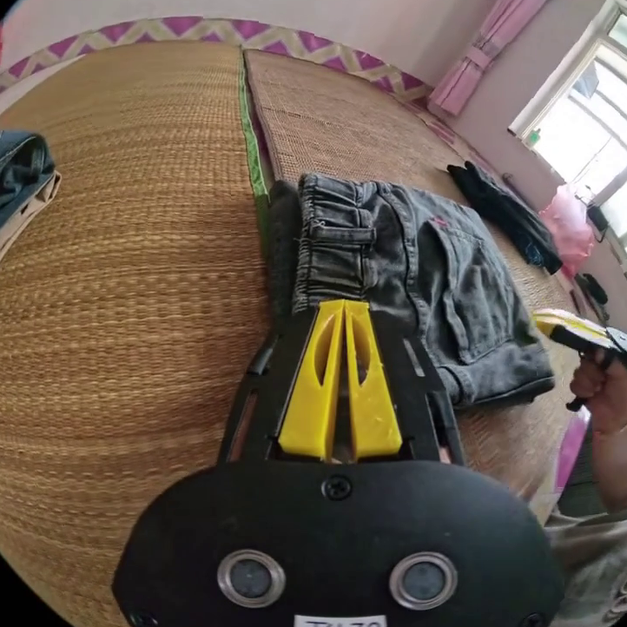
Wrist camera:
> Find the difference in distance from the camera, pixel (x=491, y=122) versus pixel (x=149, y=440). Measure in cm.
146.4 centimetres
> Find the difference in distance from the camera, pixel (x=444, y=117) versus pixel (x=266, y=212). Measure in cm.
165.8 centimetres
> Find the difference in distance from the camera, pixel (x=538, y=154) versus pixel (x=254, y=204). Measure in cm.
107.6 centimetres
> What's the camera depth reading for pixel (x=264, y=199), in cm?
37.6 centimetres
> Could you tell me how far apart pixel (x=264, y=199) and pixel (x=538, y=154) really are, in cm?
291.1 centimetres
> How far is pixel (x=149, y=440) to pixel (x=266, y=212), in cm?
33.8 centimetres
